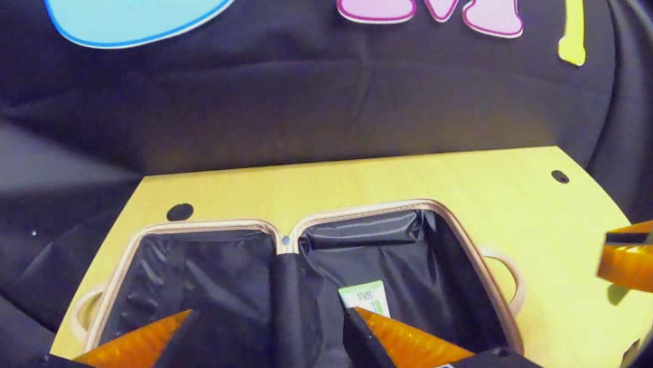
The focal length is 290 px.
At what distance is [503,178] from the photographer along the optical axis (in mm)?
579

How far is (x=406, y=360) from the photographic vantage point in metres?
0.091

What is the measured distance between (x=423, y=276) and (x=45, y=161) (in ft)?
2.401

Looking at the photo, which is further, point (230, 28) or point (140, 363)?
point (230, 28)

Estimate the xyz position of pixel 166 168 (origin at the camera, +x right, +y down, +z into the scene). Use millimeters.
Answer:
(-317, -35, 512)

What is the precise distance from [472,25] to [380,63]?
19.9 cm

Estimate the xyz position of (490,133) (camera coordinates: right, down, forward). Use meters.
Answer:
(0.387, -0.127, 0.584)

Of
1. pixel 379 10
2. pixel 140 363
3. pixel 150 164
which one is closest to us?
pixel 140 363

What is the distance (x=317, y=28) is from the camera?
352 millimetres

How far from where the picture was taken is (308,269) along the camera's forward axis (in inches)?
15.00

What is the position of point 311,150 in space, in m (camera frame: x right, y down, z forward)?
(-0.028, -0.072, 0.547)

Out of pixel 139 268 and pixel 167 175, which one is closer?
pixel 139 268

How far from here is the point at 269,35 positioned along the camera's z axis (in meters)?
0.346

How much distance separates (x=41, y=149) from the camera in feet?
1.190

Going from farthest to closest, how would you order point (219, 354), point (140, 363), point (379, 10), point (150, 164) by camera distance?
1. point (150, 164)
2. point (379, 10)
3. point (219, 354)
4. point (140, 363)

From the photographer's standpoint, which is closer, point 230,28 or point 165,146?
point 230,28

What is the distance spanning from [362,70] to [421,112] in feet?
0.521

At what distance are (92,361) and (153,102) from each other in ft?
1.446

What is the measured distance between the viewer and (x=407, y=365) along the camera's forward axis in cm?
8.7

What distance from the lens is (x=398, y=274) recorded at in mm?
379

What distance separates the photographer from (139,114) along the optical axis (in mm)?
395

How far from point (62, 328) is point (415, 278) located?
53.9 centimetres

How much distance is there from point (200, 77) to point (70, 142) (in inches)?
12.62
